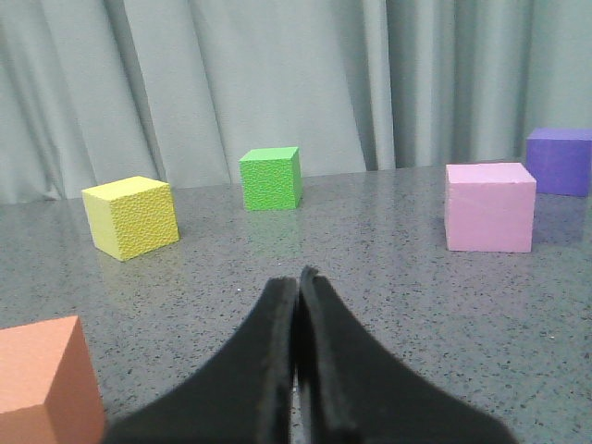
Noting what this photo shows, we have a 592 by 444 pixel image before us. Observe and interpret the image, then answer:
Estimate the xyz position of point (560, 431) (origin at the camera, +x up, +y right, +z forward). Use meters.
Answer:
(-0.101, 0.115, 0.199)

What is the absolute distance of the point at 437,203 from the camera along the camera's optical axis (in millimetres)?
495

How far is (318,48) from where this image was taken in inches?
23.63

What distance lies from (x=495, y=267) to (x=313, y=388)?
300mm

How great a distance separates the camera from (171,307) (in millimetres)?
331

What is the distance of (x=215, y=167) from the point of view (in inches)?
25.27

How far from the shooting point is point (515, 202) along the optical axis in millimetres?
352

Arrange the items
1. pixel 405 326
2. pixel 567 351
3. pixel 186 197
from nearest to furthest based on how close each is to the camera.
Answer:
1. pixel 567 351
2. pixel 405 326
3. pixel 186 197

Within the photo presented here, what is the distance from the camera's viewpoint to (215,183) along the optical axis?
2.128 ft

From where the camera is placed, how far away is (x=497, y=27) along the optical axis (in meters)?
0.60

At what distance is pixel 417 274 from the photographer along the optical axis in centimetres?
34.6

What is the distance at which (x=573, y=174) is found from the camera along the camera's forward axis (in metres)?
0.47

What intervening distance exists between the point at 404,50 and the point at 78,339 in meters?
0.56

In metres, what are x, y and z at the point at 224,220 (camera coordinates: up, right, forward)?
(-0.021, -0.080, 0.500)

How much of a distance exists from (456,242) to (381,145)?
29.5 centimetres

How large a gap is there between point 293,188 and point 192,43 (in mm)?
246

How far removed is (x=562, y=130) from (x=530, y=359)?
34.8cm

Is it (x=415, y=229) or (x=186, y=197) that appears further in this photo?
(x=186, y=197)

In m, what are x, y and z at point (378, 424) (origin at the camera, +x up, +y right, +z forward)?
(-0.028, 0.010, 0.058)

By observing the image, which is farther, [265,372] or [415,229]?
[415,229]

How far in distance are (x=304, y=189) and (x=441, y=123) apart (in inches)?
9.28

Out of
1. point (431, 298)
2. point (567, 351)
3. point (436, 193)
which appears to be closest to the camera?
point (567, 351)

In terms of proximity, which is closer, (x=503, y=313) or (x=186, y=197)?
(x=503, y=313)
